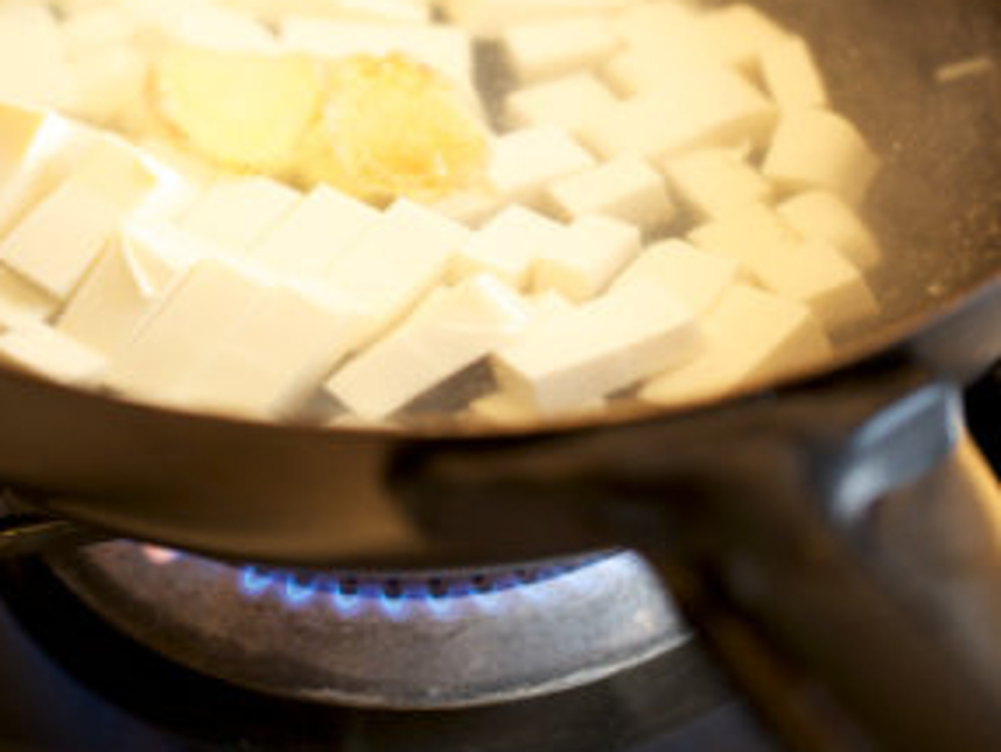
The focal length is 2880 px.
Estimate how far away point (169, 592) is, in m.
0.564
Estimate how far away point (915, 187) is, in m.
0.561
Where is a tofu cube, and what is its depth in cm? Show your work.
Pixel: (596, 348)
Edges: (502, 382), (691, 316)
Apparent size = sqrt((691 - 502)**2 + (382 - 316)**2) = 200 px
True size ~ 3.5 cm
Depth = focal length * true size / apparent size = 2880 * 3.5 / 200 = 50.4 cm
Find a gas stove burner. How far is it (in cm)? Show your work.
Pixel: (383, 624)
Edges: (54, 568), (677, 638)
Apparent size = sqrt((677 - 54)**2 + (638 - 568)**2) = 627 px
True size ~ 12.1 cm
Depth = focal length * true size / apparent size = 2880 * 12.1 / 627 = 55.6 cm
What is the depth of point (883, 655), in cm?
42.2
